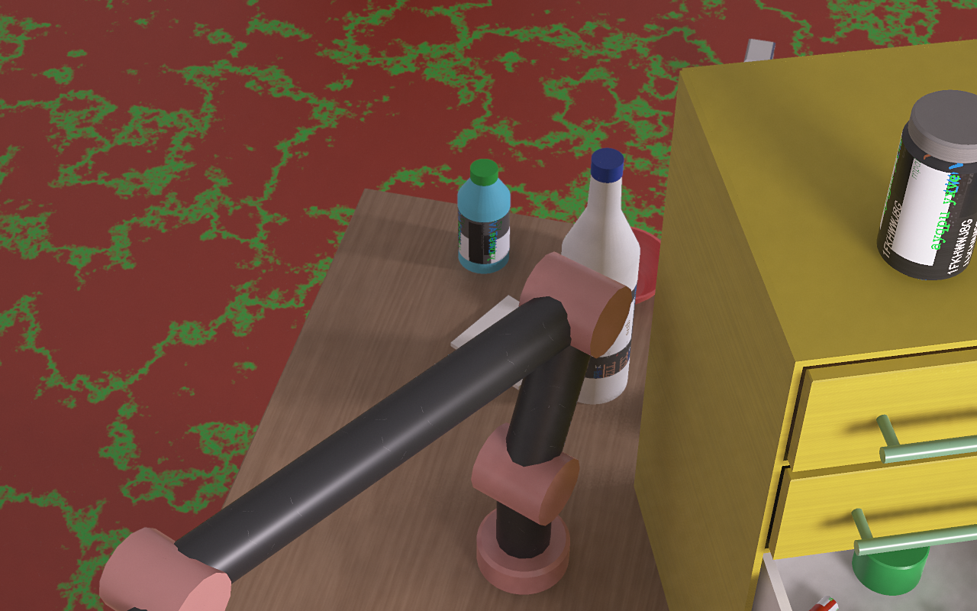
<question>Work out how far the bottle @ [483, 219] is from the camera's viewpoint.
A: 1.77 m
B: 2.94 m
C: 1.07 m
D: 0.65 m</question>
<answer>A</answer>
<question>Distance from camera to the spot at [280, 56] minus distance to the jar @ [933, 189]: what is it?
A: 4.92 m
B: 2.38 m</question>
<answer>B</answer>
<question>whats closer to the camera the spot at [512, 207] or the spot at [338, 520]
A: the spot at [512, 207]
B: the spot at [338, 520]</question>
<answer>B</answer>
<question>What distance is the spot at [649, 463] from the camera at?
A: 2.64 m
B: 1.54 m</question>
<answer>B</answer>
